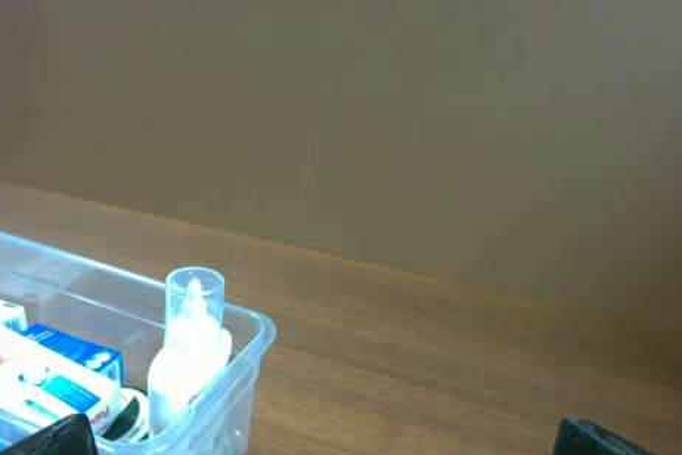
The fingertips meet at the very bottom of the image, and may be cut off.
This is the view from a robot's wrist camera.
[INFO] the container at [98, 302] offset from gripper (L/R): left 180mm
[INFO] TCP approach offset of the container at [98, 302]: 238mm
